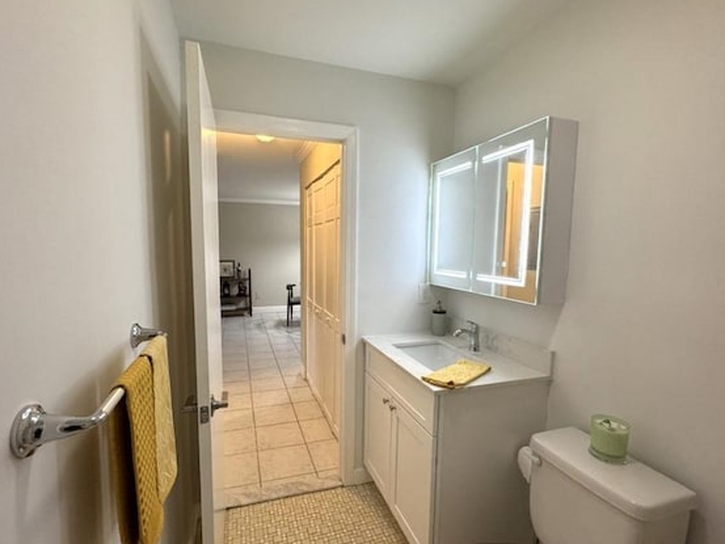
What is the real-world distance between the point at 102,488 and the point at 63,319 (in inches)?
15.7

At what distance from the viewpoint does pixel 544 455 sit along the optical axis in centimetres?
126

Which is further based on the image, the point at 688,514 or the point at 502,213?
the point at 502,213

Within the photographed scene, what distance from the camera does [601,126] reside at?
1388mm

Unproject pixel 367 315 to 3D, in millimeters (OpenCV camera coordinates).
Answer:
(28, 262, 2129)

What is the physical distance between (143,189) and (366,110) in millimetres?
1397

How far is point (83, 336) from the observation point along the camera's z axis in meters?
0.62

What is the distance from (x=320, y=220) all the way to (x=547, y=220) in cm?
183

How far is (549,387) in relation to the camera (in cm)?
158

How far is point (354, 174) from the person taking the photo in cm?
203

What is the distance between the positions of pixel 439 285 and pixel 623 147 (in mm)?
1061

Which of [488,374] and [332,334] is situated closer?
[488,374]

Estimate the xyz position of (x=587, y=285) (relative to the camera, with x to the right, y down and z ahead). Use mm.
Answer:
(878, 54, 1424)

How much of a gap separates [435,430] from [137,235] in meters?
1.27

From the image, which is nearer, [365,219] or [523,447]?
[523,447]

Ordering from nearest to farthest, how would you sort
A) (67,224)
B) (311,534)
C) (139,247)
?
1. (67,224)
2. (139,247)
3. (311,534)

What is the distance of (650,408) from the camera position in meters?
1.21

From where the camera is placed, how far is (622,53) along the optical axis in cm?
132

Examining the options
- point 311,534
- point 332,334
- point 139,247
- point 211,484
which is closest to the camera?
point 139,247

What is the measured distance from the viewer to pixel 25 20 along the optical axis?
47cm

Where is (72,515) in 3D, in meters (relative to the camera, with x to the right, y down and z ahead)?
(-0.48, 0.41, 0.57)

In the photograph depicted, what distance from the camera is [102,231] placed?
72 cm

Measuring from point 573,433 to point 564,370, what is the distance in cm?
26
